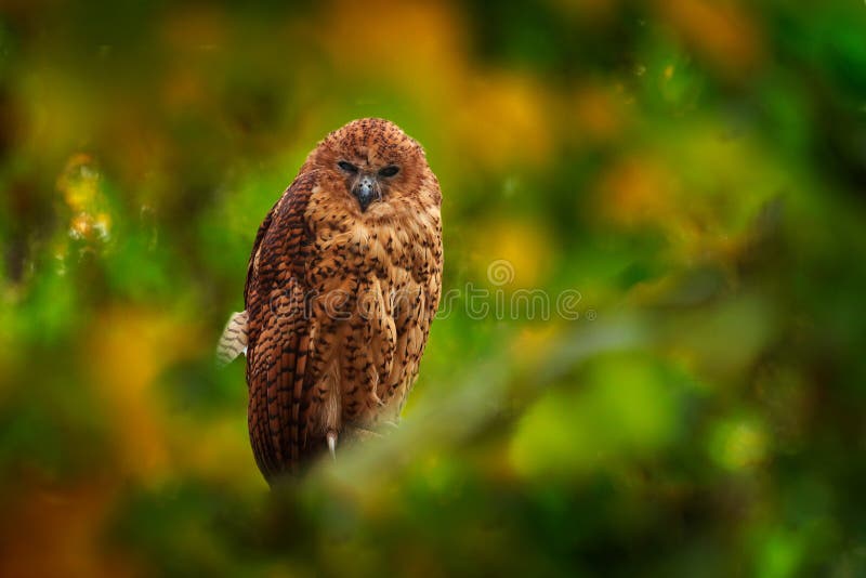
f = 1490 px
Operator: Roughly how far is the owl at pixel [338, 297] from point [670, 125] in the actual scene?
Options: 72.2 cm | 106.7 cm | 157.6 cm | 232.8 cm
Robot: 106.7 cm
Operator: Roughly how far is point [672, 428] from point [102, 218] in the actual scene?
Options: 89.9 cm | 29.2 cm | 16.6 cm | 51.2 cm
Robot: 89.9 cm
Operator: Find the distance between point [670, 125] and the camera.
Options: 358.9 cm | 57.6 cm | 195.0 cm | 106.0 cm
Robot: 106.0 cm
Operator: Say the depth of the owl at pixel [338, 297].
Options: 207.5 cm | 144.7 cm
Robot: 207.5 cm
